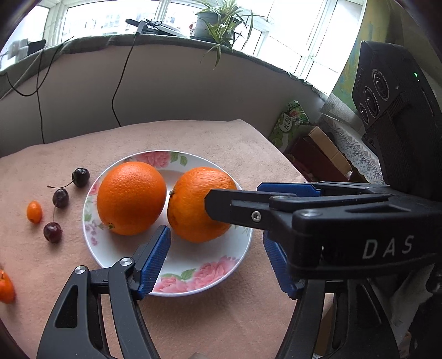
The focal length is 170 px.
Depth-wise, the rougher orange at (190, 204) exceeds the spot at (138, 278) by 0.065 m.
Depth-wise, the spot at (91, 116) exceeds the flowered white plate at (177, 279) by 0.205 m.
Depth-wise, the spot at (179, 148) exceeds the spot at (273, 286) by 0.130 m.
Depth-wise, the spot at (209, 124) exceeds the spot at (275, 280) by 0.218 m.
